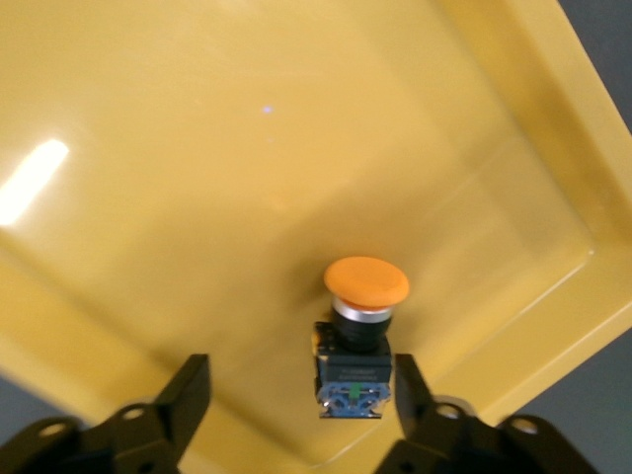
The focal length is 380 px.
From the camera, how far is the orange-yellow-capped push-button switch seen at (367, 281)? Use metres. ~0.173 meters
Jaw opening for the orange-yellow-capped push-button switch seen at (367, 281)? Use metres. ~0.038 meters
Estimate how far from the lens the yellow tray is. Use metres. ~0.171 meters
